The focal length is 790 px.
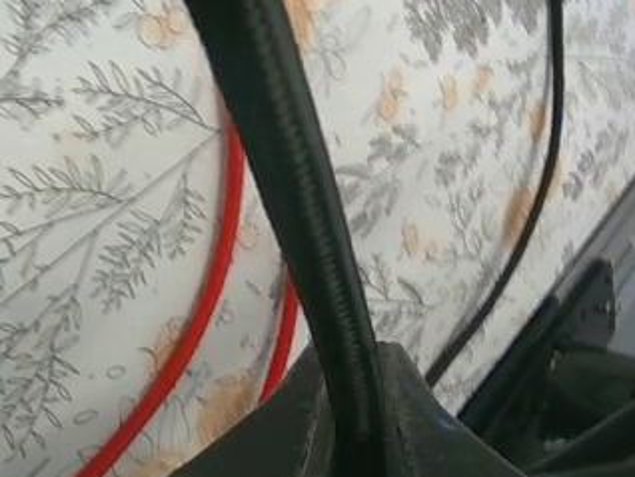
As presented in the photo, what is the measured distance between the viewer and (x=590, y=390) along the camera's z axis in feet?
1.472

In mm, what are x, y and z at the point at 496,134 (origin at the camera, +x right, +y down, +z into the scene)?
(91, -53, 395)

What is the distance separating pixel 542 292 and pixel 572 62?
137 mm

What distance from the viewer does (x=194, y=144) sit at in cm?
24.9

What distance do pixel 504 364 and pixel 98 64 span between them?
30.1 cm

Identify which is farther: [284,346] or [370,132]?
[370,132]

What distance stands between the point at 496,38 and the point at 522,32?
0.027 metres

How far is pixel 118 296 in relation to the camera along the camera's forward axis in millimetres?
236

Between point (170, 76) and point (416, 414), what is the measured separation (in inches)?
6.52

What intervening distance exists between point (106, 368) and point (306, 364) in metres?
0.130

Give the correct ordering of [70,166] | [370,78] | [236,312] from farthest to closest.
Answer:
[370,78] → [236,312] → [70,166]

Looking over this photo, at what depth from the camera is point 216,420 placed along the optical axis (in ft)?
0.902

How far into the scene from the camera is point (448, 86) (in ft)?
1.160

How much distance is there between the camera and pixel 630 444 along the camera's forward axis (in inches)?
7.56

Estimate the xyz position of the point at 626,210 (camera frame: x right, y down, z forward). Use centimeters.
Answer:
(22.5, -2.0, 55.7)

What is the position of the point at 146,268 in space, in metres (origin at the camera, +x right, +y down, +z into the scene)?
(-0.052, 0.009, 0.243)

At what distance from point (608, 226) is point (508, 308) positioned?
0.475 ft

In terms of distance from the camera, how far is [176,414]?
0.260 metres

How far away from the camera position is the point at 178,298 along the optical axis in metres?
0.254

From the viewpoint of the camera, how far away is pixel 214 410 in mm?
273

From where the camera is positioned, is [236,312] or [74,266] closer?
[74,266]

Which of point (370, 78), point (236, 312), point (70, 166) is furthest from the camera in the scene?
point (370, 78)
